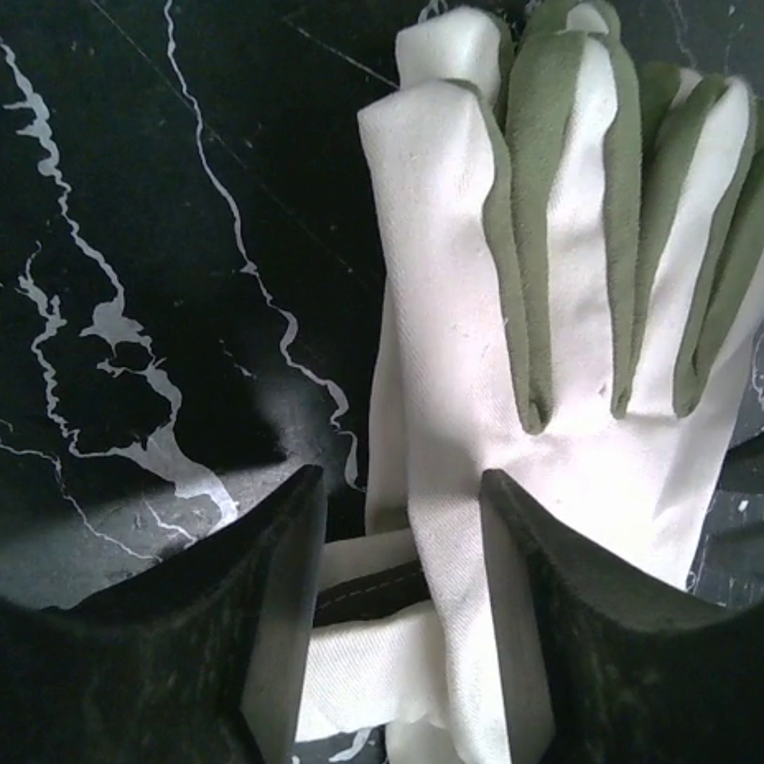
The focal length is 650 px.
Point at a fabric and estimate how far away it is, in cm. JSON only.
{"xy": [580, 288], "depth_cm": 15.7}
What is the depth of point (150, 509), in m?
0.14
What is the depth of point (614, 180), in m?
0.15
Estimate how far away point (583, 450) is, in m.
0.17
